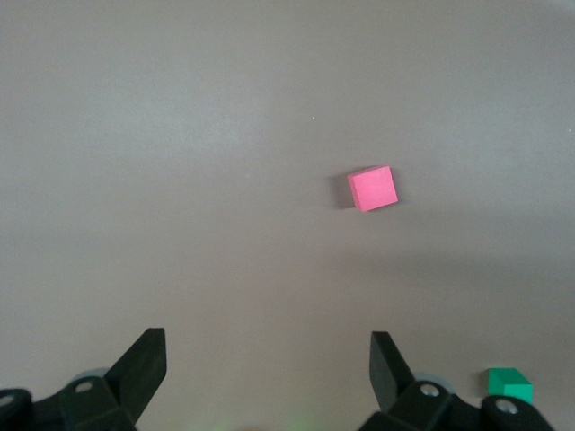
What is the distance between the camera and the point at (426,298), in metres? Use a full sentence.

In camera coordinates, the point at (426,298) has a depth of 0.64 m.

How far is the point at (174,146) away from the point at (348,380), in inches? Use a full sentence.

The distance separating the point at (174,146) and the point at (348,380) is roughly 21 in.

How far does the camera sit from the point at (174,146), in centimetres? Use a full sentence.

From where the picture was taken, the point at (174,146) is about 61 cm away.

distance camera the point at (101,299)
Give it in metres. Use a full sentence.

Looking through the camera, the point at (101,299) is about 0.65 m away.

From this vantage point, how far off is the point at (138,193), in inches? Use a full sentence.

In camera coordinates, the point at (138,193) has a depth of 24 in.

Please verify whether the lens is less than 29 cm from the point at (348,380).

Nope

